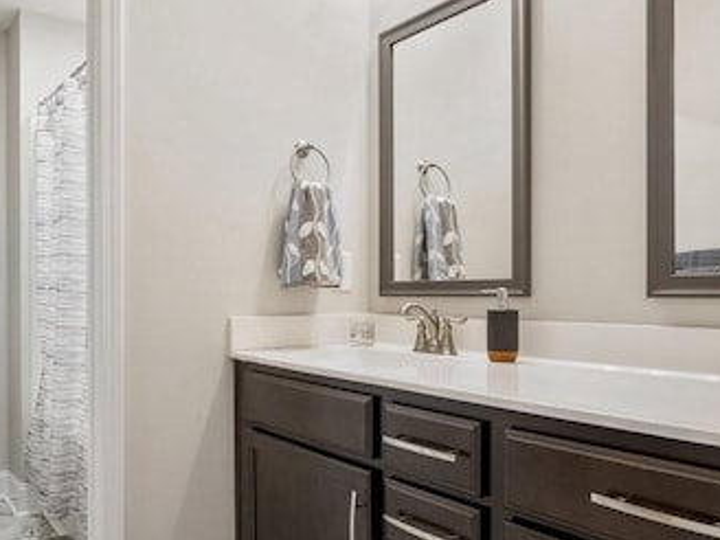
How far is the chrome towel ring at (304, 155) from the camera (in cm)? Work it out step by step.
Opposite edges: (295, 142), (331, 182)
Real size ≈ 17.1 cm
Size in the image = √((331 − 295)² + (182 − 142)²) = 54 px
Focal length ≈ 650 px
Depth = focal length × real size / size in the image = 650 × 17.1 / 54 = 205.8 cm
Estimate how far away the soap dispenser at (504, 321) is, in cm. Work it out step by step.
Opposite edges: (502, 287), (502, 362)
Real size ≈ 19.3 cm
Size in the image = 362 − 287 = 75 px
Depth = focal length × real size / size in the image = 650 × 19.3 / 75 = 167.3 cm
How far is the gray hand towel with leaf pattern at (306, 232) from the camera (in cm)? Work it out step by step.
Opposite edges: (310, 179), (310, 286)
Real size ≈ 32.5 cm
Size in the image = 286 − 179 = 107 px
Depth = focal length × real size / size in the image = 650 × 32.5 / 107 = 197.4 cm
